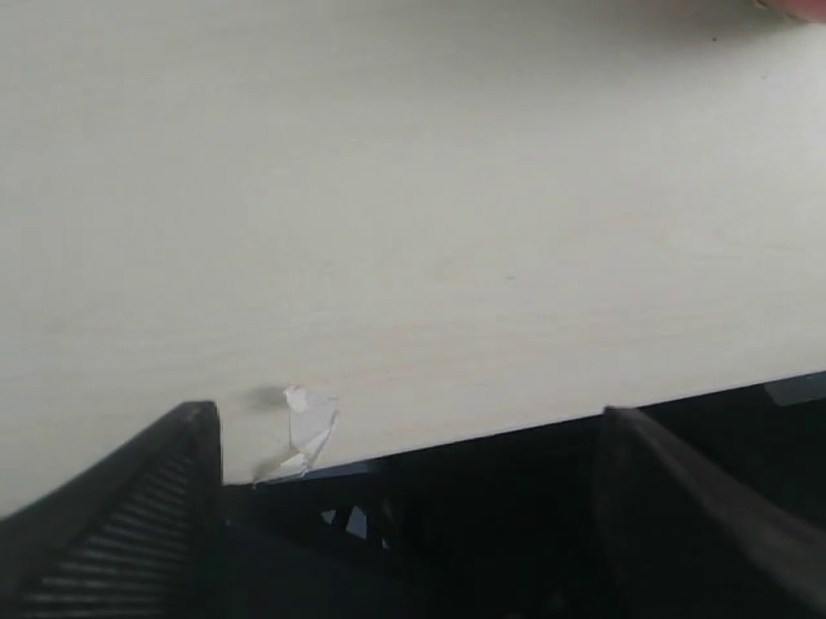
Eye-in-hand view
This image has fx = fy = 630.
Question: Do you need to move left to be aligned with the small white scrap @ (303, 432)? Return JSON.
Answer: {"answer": true}

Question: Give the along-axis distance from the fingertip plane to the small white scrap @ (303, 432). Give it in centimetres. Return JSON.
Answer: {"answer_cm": 12.0}

